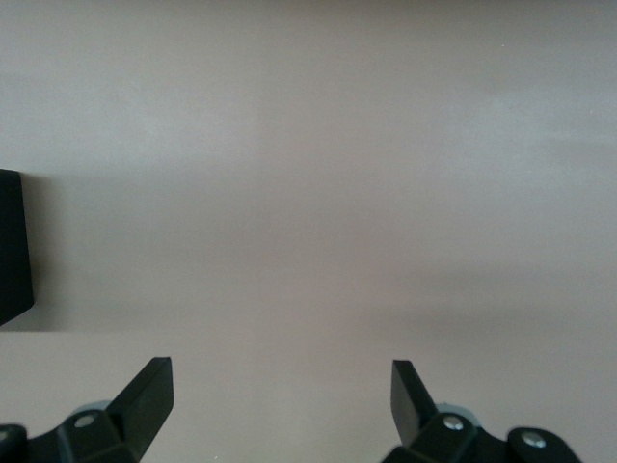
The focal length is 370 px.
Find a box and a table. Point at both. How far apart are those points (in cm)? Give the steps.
Box: pixel (12, 242), depth ≈ 54.7 cm
Table: pixel (280, 387), depth ≈ 62.3 cm
Offset across the image ≈ 46.1 cm
Depth offset = 62.3 − 54.7 = 7.6 cm
Straight-line distance = √(offset across the image² + depth offset²) = √(46.1² + 7.6²) = 46.7 cm
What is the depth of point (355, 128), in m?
0.57
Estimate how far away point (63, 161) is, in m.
0.57
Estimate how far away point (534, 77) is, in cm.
55.9
